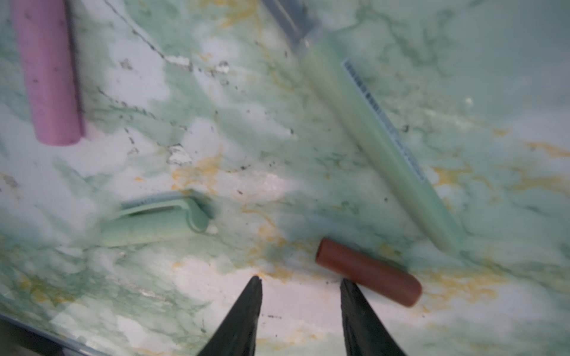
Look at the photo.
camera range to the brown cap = 83 mm.
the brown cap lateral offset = Right 30 mm.
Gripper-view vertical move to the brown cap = Up.
